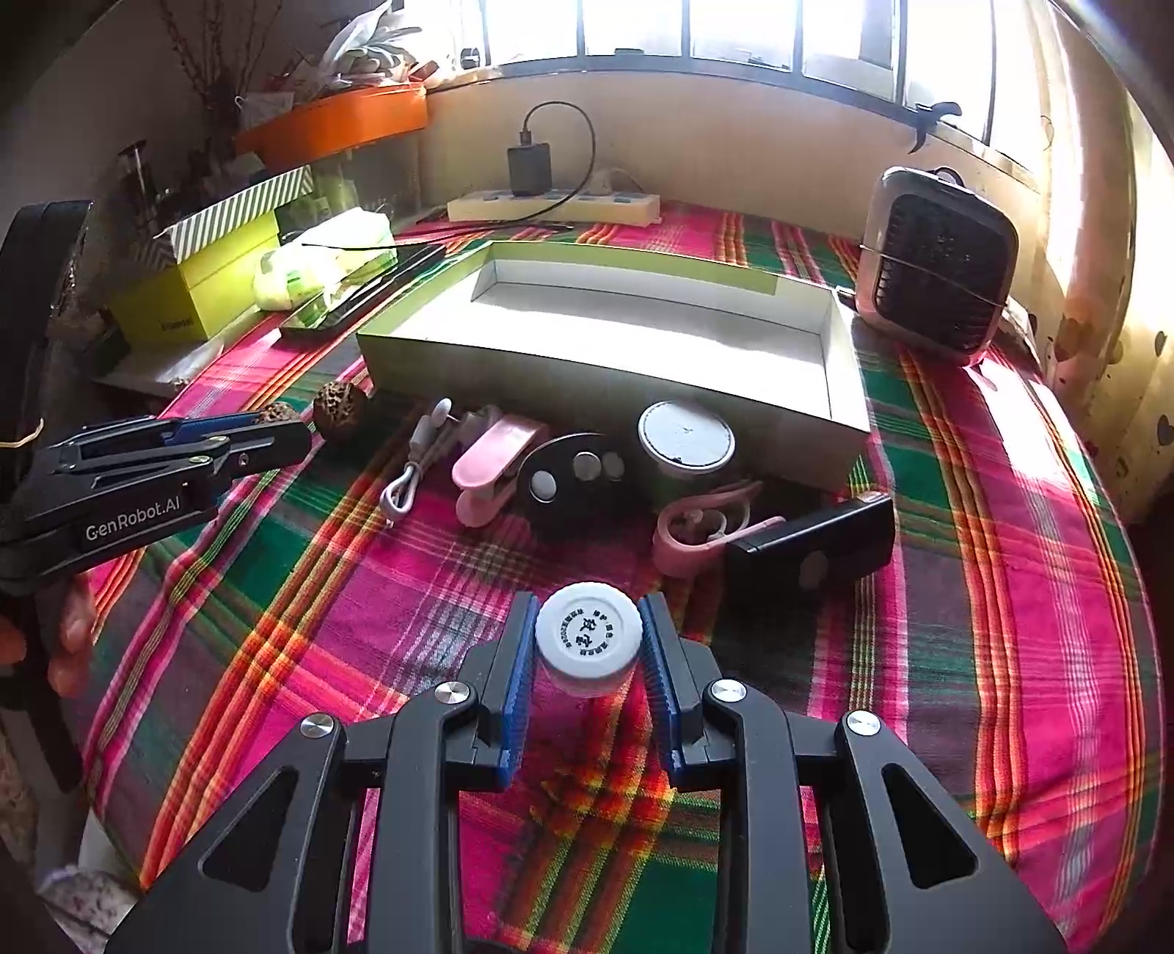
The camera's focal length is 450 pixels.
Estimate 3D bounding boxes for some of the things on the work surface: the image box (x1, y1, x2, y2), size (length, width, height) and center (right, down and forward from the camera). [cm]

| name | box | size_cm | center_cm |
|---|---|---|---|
| black oval device | [517, 432, 631, 540] | [4.0, 2.7, 2.6] | [-0.5, 0.4, 16.1] |

